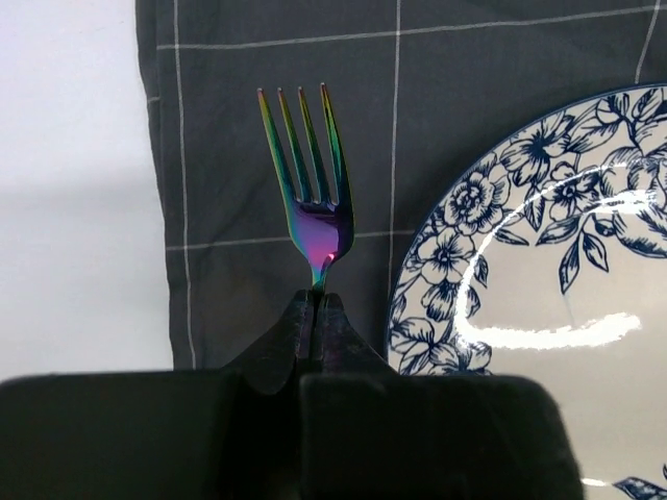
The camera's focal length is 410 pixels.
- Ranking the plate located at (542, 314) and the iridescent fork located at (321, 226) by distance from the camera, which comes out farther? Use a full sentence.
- Out of the plate located at (542, 314) and the iridescent fork located at (321, 226), the one further from the camera is the plate.
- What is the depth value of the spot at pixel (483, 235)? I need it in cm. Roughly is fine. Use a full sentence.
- The z-distance from the camera to the spot at pixel (483, 235) is 18 cm.
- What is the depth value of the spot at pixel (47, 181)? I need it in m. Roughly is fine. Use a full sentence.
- The spot at pixel (47, 181) is at a depth of 0.21 m.
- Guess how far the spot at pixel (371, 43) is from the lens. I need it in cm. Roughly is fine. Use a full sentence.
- From the lens, the spot at pixel (371, 43) is about 18 cm away.
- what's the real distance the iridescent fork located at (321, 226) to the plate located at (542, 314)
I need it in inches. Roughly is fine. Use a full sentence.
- The Euclidean distance from the iridescent fork located at (321, 226) to the plate located at (542, 314) measures 5 in.
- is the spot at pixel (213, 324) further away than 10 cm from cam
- Yes.
